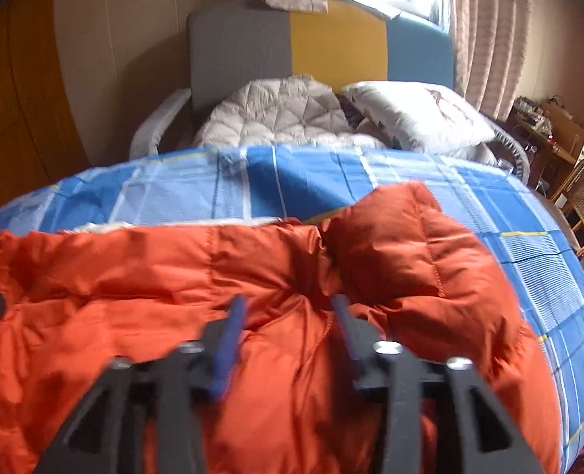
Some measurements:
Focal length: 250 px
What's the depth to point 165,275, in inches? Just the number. 5.0
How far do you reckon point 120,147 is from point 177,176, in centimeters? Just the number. 119.1
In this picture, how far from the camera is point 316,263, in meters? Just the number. 0.149
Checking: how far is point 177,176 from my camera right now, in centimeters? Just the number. 29.8
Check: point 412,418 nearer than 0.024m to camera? Nope
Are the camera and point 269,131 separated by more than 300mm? Yep
